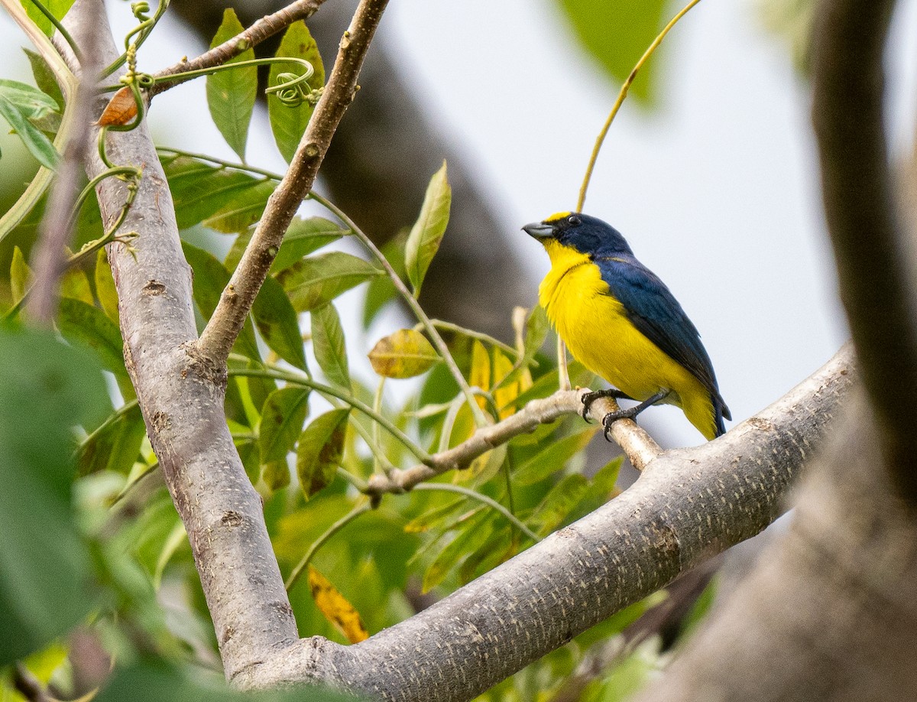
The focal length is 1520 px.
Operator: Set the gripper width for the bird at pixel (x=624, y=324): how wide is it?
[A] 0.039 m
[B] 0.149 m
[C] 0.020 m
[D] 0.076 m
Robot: A
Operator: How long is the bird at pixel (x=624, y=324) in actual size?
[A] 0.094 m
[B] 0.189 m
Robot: A
